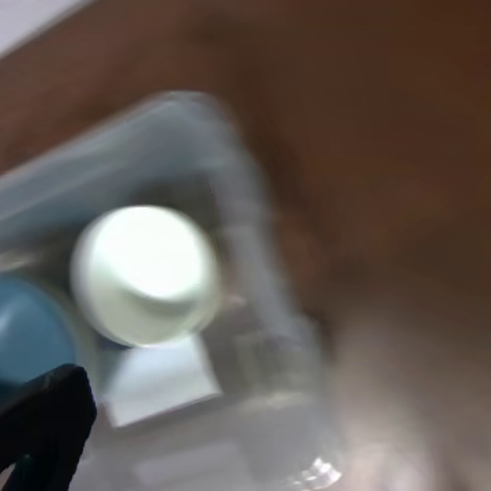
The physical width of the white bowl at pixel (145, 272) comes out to 13 cm.
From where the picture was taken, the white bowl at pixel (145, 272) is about 42 cm away.
